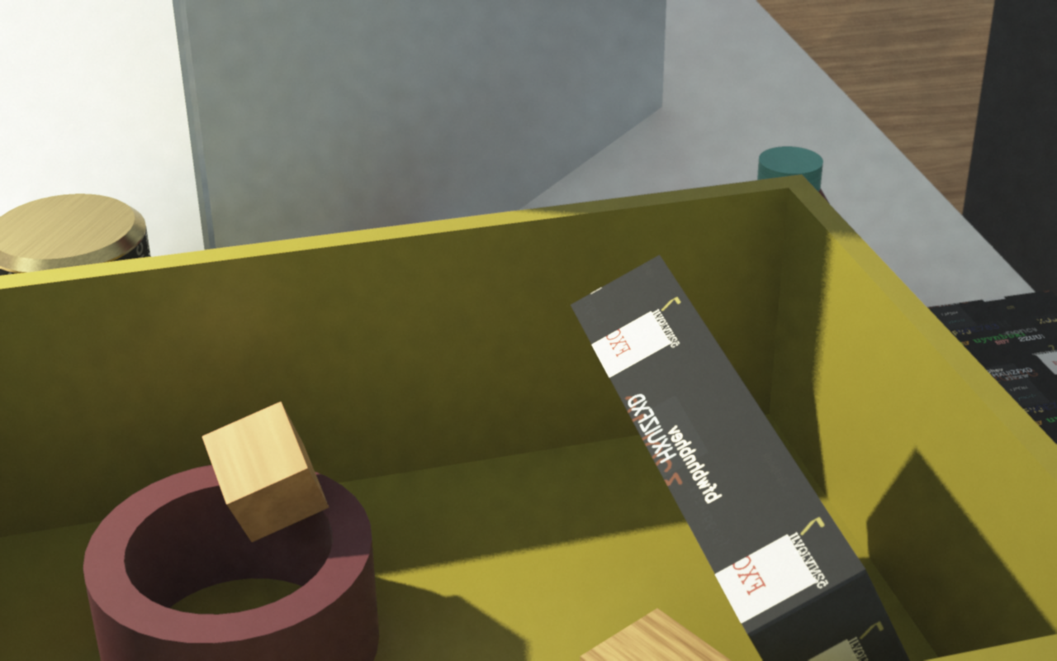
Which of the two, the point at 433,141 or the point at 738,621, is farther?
the point at 433,141

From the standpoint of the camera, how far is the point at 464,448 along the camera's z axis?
70.3cm

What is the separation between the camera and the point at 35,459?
65.0 cm

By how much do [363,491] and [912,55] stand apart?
2901 millimetres

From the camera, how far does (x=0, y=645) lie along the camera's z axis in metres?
0.609

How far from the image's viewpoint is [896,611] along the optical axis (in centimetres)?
62.2

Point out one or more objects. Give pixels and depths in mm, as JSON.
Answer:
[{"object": "cube", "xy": [265, 472], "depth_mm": 577}]

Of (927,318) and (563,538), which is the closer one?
(927,318)

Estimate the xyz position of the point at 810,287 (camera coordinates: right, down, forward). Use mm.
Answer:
(119, -18, 670)

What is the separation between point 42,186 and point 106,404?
0.491 ft

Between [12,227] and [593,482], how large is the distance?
10.50 inches

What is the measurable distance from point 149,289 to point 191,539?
0.099 m

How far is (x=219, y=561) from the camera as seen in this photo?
633 mm

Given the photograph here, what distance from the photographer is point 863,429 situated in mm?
637

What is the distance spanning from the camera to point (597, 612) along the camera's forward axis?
2.041 feet

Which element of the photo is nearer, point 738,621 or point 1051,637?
point 1051,637

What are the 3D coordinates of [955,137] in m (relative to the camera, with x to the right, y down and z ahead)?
(0.813, -0.367, 3.017)

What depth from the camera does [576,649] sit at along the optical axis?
0.604 m
